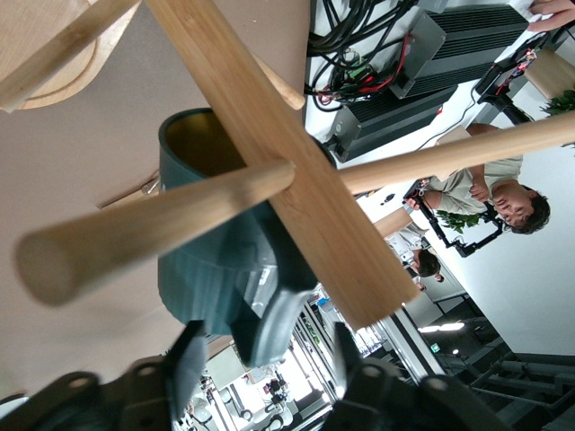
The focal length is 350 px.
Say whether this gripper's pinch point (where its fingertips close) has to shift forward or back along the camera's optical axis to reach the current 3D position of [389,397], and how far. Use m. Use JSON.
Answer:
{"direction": "back", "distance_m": 0.059}

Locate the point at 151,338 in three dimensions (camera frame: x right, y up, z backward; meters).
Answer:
(-0.530, -0.457, -1.322)

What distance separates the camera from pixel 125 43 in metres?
0.299

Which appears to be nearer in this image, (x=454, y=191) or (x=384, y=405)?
(x=384, y=405)

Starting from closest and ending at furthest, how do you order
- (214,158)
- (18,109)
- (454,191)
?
(214,158)
(18,109)
(454,191)

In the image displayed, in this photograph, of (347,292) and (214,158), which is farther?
(214,158)

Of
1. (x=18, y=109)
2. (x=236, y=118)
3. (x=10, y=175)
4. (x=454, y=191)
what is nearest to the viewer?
(x=236, y=118)

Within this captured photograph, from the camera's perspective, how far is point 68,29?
147 mm

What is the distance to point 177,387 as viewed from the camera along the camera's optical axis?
0.120 meters

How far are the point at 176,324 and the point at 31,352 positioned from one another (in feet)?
1.932

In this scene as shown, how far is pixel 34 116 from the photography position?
310 mm

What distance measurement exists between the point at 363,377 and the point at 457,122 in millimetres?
1146

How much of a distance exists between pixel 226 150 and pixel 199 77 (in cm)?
4.5

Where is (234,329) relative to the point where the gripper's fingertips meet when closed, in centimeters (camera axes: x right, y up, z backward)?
(-1.6, 0.9, -0.4)

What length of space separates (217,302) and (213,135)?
78 millimetres

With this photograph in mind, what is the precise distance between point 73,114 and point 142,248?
13.34 inches

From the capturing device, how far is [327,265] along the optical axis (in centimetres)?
10.3

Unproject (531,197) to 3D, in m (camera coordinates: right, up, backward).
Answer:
(1.089, 0.097, -1.560)

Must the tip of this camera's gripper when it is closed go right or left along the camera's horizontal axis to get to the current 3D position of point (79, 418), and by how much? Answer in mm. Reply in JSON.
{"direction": "left", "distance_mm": 50}

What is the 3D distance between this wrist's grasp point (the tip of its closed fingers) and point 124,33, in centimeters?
28.4

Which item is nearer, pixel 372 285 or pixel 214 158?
pixel 372 285

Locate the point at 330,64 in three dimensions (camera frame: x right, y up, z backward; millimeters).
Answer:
(54, 212, -473)

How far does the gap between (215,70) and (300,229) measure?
0.067 meters

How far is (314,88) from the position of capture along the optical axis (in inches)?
20.30

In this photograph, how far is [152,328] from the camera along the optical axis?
1.182m

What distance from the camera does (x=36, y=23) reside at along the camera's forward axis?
0.797ft

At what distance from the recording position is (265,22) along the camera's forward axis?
36.0 cm
